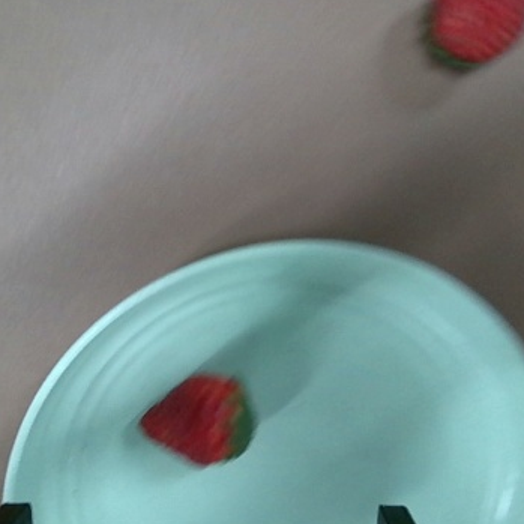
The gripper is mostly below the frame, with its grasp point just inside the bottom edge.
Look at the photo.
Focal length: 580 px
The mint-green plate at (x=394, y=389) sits 90mm from the gripper's fingertips.
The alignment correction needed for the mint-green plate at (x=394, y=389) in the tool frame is 67mm right and 23mm up.
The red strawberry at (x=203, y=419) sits 33mm from the gripper's fingertips.
